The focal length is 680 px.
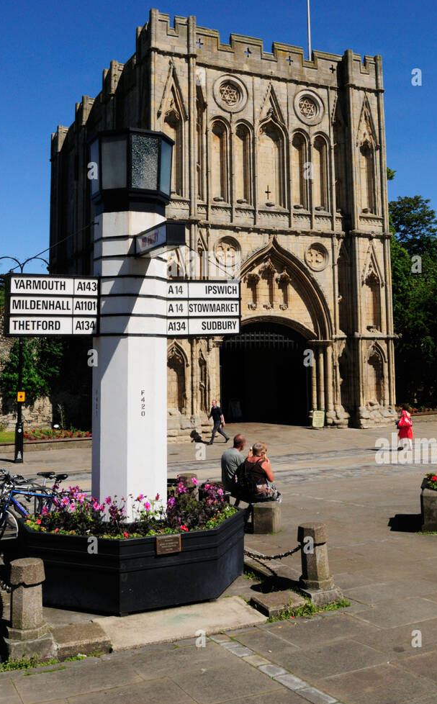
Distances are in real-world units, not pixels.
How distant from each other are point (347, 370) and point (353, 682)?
2484 centimetres

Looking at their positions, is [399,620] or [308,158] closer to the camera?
[399,620]

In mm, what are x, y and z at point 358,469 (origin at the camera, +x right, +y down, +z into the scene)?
(3617, 3010, 17933)

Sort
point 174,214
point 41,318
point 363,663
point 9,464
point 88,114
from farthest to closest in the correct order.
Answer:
point 88,114, point 174,214, point 9,464, point 41,318, point 363,663

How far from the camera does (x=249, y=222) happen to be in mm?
27657

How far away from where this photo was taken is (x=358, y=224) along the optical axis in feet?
98.1

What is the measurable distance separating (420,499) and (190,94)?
1923cm

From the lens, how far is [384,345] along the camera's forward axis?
30211 mm

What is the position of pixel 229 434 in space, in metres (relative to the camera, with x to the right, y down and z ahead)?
(0.42, 3.19, 26.93)

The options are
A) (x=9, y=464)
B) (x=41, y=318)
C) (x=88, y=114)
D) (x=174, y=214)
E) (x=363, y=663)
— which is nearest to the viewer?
(x=363, y=663)

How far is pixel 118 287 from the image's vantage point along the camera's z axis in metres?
7.73

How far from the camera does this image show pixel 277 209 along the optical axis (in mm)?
28338

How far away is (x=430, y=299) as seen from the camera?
36.0 m

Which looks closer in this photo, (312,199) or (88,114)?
(312,199)

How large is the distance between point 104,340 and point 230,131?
70.9ft

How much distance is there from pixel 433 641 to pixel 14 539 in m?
5.87

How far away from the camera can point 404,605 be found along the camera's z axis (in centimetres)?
750

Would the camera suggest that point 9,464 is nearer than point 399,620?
No

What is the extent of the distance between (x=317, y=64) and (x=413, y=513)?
23.4m

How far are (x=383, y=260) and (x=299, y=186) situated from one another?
5113mm

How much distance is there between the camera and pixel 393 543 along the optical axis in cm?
1013

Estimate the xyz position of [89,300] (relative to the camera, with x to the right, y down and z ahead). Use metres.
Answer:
(-1.46, -0.59, 7.68)

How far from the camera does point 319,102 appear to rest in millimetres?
29494
